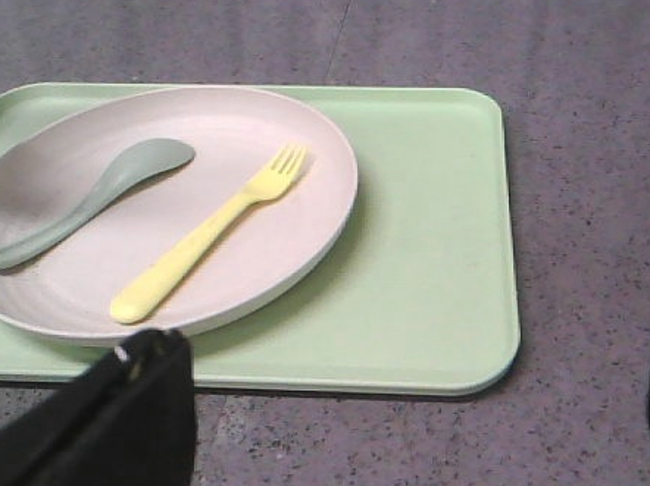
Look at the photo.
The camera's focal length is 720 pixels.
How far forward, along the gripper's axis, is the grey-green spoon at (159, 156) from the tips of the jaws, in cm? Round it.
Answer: Estimated 35 cm.
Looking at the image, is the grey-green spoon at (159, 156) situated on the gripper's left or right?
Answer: For the grey-green spoon at (159, 156), it's left.
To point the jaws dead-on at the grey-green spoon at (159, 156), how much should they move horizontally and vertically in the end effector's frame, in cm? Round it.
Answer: Go 16 cm left and 8 cm down.
